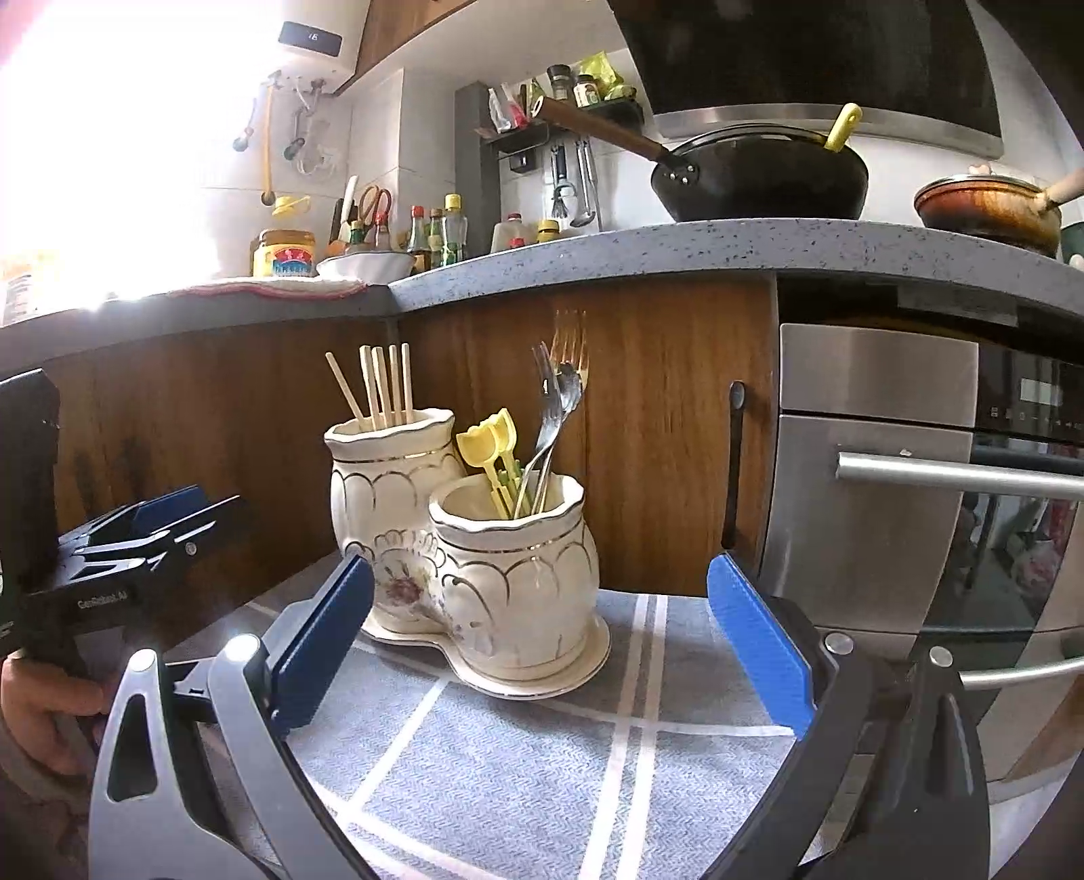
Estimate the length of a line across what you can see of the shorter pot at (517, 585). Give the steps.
Physical size ≈ 8.1 cm
Opposite edges: (437, 582), (598, 571)
Apparent size = sqrt((598 - 437)^2 + (582 - 571)^2) = 161 px
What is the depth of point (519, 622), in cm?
18.1
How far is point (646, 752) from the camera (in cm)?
16.2
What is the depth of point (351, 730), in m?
0.177
